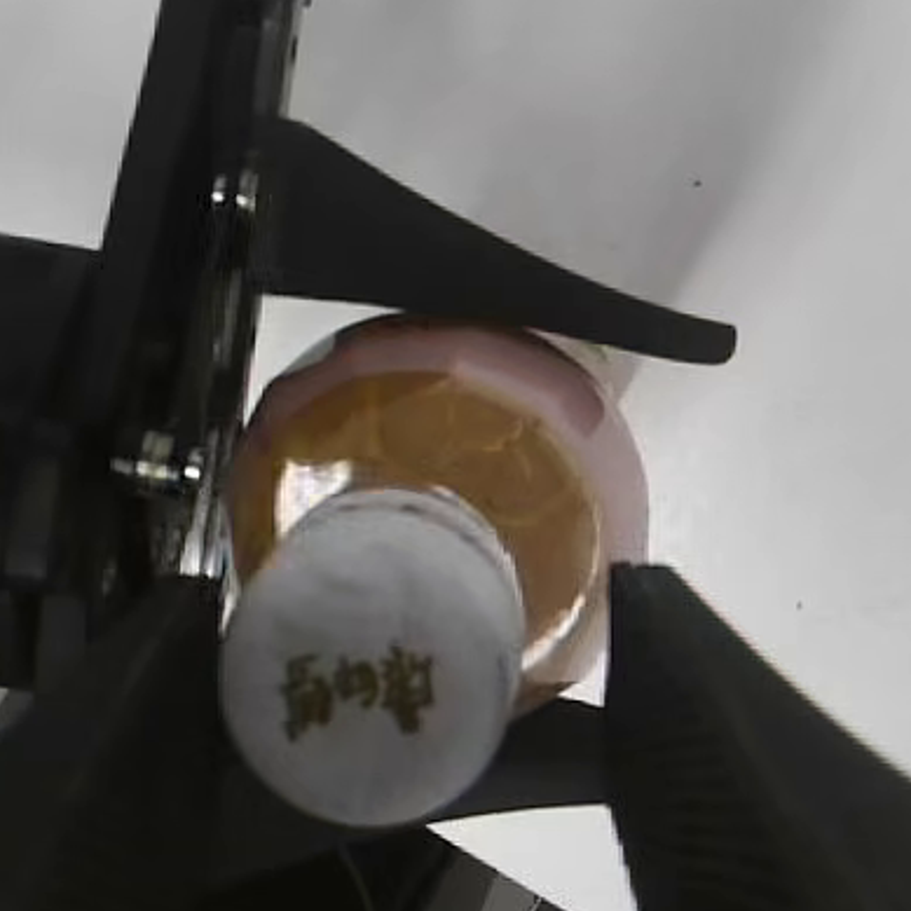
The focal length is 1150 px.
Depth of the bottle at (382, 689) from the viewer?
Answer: 10.8 cm
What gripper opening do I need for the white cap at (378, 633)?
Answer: 2.8 cm
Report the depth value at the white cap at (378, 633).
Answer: 10.7 cm
